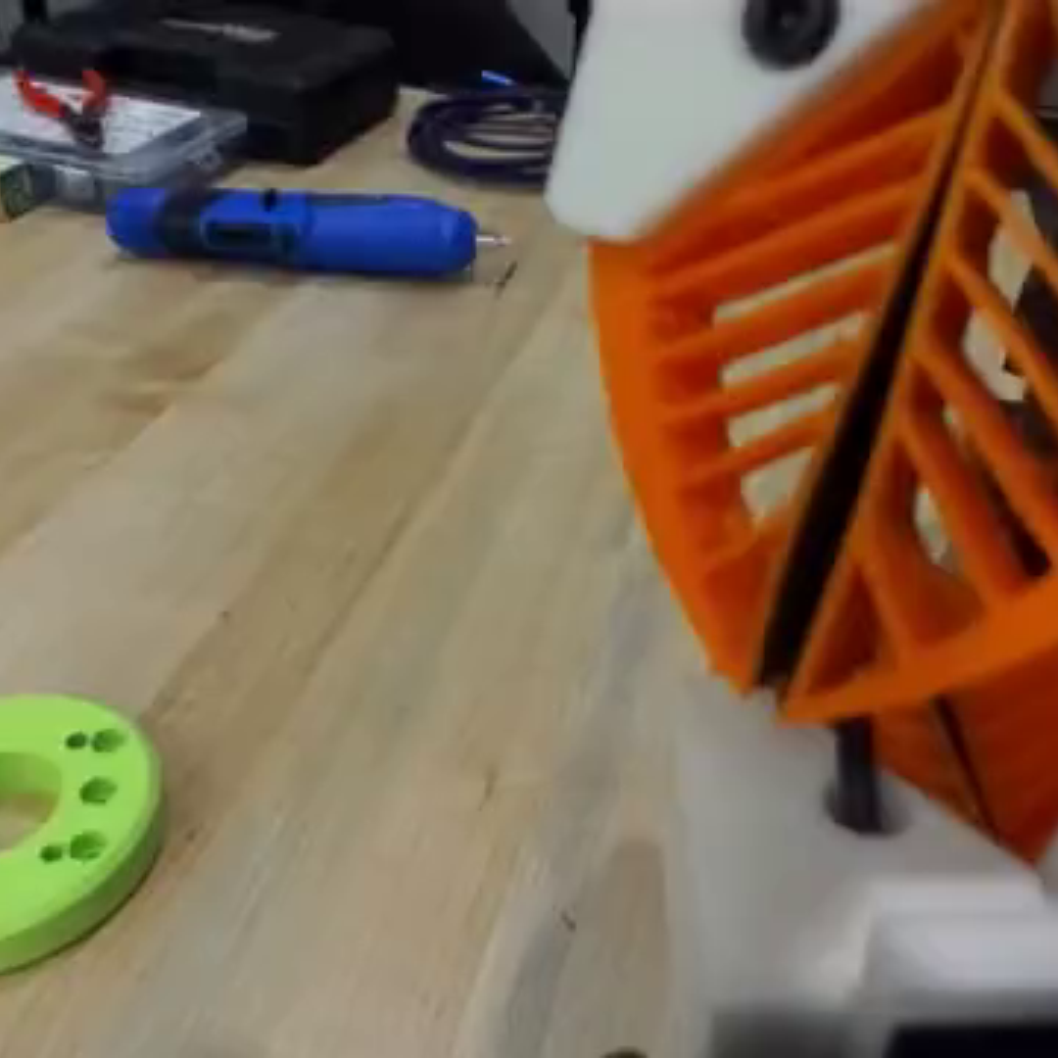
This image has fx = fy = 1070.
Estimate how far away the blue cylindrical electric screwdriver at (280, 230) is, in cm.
61.8
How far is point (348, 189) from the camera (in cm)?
73.8
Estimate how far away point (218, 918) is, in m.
0.302
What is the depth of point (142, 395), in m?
0.508
